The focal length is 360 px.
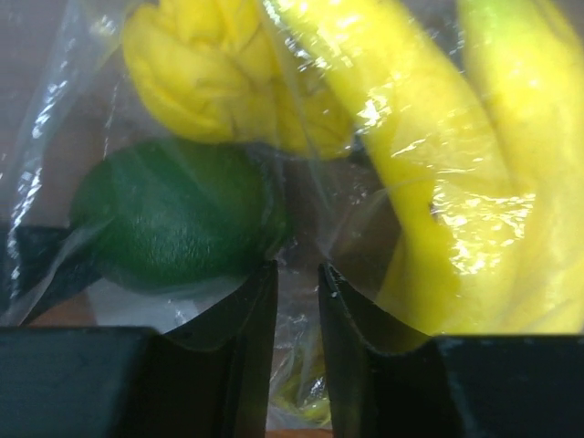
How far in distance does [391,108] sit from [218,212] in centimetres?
6.6

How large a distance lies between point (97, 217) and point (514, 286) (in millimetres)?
146

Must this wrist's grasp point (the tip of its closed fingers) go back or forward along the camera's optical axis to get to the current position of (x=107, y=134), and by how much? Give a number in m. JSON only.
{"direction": "forward", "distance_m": 0.024}

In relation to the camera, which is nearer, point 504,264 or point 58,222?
point 504,264

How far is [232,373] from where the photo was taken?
0.204 feet

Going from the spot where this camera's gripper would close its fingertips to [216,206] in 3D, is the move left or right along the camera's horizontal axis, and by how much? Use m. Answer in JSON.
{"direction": "left", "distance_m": 0.028}

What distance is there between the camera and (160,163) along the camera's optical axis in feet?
0.421

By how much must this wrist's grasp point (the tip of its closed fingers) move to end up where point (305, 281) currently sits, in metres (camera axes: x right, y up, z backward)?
(0.004, -0.009, -0.022)

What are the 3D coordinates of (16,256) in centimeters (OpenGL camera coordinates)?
(-11.7, -1.3, -14.7)

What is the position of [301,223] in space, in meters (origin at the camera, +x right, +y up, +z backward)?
(0.001, 0.001, -0.160)

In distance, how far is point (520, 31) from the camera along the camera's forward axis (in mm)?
105

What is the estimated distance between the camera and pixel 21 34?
0.166m

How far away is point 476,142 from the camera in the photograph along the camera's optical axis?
0.101 meters

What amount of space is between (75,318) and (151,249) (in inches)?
4.11

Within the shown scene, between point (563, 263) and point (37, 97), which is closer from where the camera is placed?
point (563, 263)

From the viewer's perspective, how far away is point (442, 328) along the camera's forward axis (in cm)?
11.4

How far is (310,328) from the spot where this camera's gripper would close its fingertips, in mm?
37

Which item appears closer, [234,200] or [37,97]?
[234,200]

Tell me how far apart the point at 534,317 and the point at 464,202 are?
0.155ft

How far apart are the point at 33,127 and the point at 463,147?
0.647 feet

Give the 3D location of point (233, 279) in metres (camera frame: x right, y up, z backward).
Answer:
(-0.025, -0.021, -0.138)

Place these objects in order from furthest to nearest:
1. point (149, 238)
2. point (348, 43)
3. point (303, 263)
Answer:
point (303, 263)
point (149, 238)
point (348, 43)

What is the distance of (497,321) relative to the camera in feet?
0.367

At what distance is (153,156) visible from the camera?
0.427ft

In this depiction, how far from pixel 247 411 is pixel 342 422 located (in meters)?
0.021

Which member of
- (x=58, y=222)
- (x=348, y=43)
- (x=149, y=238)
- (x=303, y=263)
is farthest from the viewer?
(x=58, y=222)

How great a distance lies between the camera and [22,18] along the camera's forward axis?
16.3 centimetres
